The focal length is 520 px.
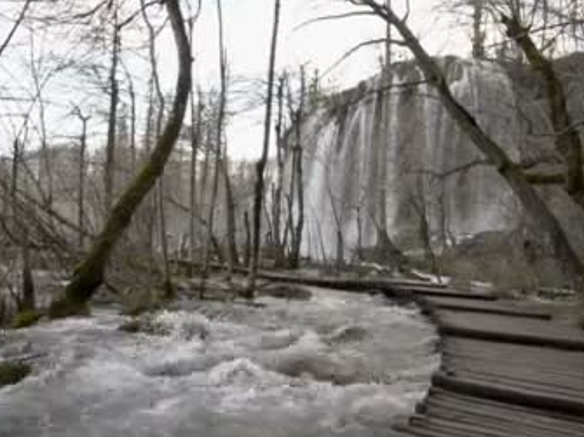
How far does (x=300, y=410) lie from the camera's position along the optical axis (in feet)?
12.0

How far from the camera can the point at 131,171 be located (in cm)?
1191

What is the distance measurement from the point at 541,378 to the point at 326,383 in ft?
5.14

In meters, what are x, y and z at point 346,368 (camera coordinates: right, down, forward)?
(0.50, 1.45, 5.01)

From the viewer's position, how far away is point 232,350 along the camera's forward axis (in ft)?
17.9

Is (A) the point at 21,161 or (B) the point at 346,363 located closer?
(B) the point at 346,363

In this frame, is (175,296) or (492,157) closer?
(492,157)

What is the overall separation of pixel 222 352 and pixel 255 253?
149 inches

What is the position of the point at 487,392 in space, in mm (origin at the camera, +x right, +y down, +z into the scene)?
(1179, 1073, 3288)

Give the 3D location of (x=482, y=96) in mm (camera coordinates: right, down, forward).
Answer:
(7257, -4707, 21260)

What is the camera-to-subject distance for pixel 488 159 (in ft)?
25.0

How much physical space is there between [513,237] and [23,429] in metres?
15.1

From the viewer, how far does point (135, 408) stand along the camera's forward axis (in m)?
3.60

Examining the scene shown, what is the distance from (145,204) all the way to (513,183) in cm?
646

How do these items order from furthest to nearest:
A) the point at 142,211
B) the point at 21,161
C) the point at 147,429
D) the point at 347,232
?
1. the point at 347,232
2. the point at 142,211
3. the point at 21,161
4. the point at 147,429

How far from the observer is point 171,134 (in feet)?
23.7

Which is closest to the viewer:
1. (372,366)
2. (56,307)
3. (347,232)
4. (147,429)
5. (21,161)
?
(147,429)

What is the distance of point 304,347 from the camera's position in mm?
5758

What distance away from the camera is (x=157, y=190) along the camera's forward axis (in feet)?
29.7

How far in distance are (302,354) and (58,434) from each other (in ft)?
9.24

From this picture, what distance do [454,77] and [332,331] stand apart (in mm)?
18626

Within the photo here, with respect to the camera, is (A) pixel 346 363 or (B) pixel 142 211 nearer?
(A) pixel 346 363

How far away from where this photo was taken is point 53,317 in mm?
6563
